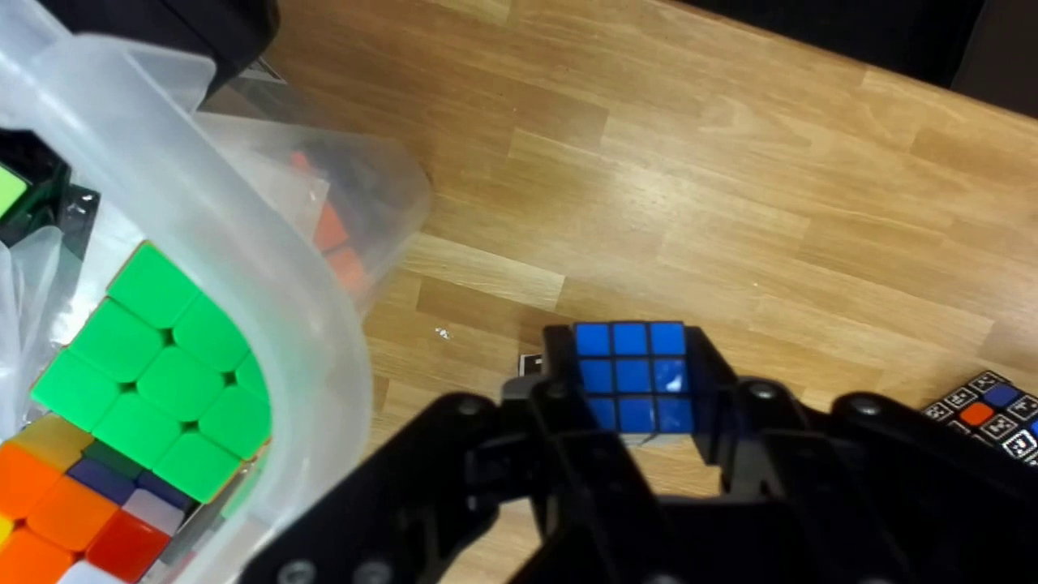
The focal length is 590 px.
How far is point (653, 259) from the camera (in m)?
0.397
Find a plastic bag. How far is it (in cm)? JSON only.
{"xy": [37, 262], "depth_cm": 20.6}
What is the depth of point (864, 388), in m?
0.415
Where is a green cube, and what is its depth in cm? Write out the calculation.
Pixel: (196, 467)
Edges: (170, 448), (224, 485)
Apparent size = sqrt((224 - 170)**2 + (485 - 448)**2) = 65 px
Physical size ~ 1.8 cm
Depth = focal length * physical size / apparent size = 590 * 1.8 / 65 = 16.3 cm
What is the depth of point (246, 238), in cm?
10.3
